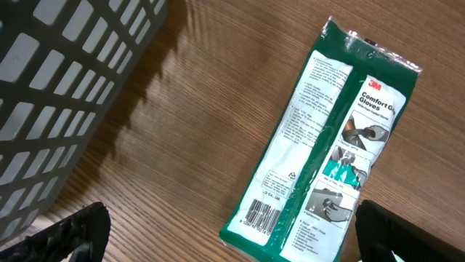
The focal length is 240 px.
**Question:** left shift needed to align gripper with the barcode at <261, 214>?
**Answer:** No

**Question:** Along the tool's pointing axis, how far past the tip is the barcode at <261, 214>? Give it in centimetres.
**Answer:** 12.9 centimetres

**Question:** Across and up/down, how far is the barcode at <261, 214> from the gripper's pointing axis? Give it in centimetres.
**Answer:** 3.3 centimetres right / 13.0 centimetres down

